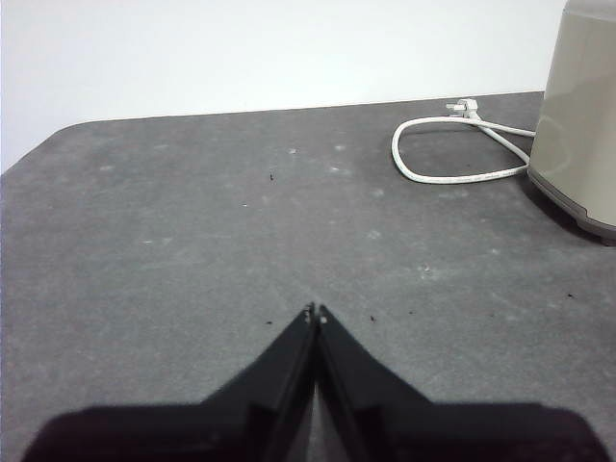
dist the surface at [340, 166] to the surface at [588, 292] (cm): 29.4
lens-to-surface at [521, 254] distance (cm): 36.2
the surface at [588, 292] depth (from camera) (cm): 32.1
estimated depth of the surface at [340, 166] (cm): 52.8
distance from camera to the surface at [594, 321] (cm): 29.5
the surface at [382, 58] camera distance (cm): 71.8
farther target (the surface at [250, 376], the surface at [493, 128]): surface at [493, 128]
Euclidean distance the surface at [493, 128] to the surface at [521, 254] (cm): 30.4
